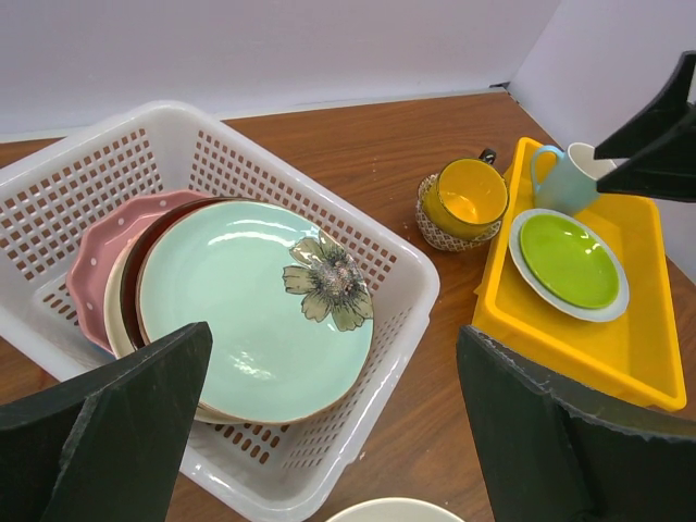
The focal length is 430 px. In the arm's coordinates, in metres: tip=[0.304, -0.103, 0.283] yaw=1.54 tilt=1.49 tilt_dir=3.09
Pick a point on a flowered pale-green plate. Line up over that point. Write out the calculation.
Flowered pale-green plate: at (245, 266)
Where the gripper would land: (266, 475)
Error right in the picture ~ -0.043 m
Error up in the picture ~ 0.153 m
Picture right, in the arm's axes = (cos(yaw), sin(yaw)) = (cos(1.54), sin(1.54)) = (0.031, 1.000)
Picture up, in the arm's axes = (-sin(yaw), cos(yaw)) = (-1.000, 0.031)
Move = error right * picture right + error up * picture up = -0.043 * (0.031, 1.000) + 0.153 * (-1.000, 0.031) = (-0.154, -0.038) m
New position = tip + move = (0.304, -0.103) + (-0.154, -0.038) = (0.150, -0.141) m
Distance to move = sqrt((-0.154)**2 + (-0.038)**2) = 0.159 m
Lined up already (within 0.02 m)? 0.159 >= 0.02, so no
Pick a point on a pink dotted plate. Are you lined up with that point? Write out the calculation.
Pink dotted plate: at (112, 233)
Where the gripper would land: (266, 475)
Error right in the picture ~ -0.169 m
Error up in the picture ~ 0.192 m
Picture right, in the arm's axes = (cos(yaw), sin(yaw)) = (cos(1.54), sin(1.54)) = (0.031, 1.000)
Picture up, in the arm's axes = (-sin(yaw), cos(yaw)) = (-1.000, 0.031)
Move = error right * picture right + error up * picture up = -0.169 * (0.031, 1.000) + 0.192 * (-1.000, 0.031) = (-0.197, -0.163) m
New position = tip + move = (0.304, -0.103) + (-0.197, -0.163) = (0.107, -0.266) m
Distance to move = sqrt((-0.197)**2 + (-0.163)**2) = 0.256 m
Lined up (within 0.02 m)? 0.256 >= 0.02, so no
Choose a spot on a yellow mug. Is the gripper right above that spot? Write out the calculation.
Yellow mug: at (468, 198)
Where the gripper would land: (266, 475)
Error right in the picture ~ 0.210 m
Error up in the picture ~ 0.320 m
Picture right, in the arm's axes = (cos(yaw), sin(yaw)) = (cos(1.54), sin(1.54)) = (0.031, 1.000)
Picture up, in the arm's axes = (-sin(yaw), cos(yaw)) = (-1.000, 0.031)
Move = error right * picture right + error up * picture up = 0.210 * (0.031, 1.000) + 0.320 * (-1.000, 0.031) = (-0.313, 0.220) m
New position = tip + move = (0.304, -0.103) + (-0.313, 0.220) = (-0.009, 0.117) m
Distance to move = sqrt((-0.313)**2 + 0.220**2) = 0.383 m
Lined up (within 0.02 m)? 0.383 >= 0.02, so no
